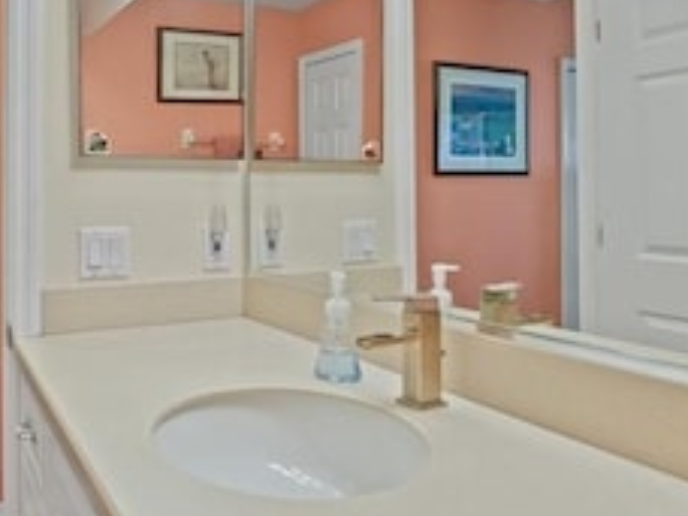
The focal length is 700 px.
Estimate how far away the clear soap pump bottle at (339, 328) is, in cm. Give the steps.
Edge pixels: (338, 269), (337, 385)
Physical size ≈ 18.6 cm
Size in pixels = √((338 − 337)² + (385 − 269)²) = 116 px
Distance from the camera = focal length × physical size ÷ size in pixels = 700 × 18.6 ÷ 116 = 112.2 cm
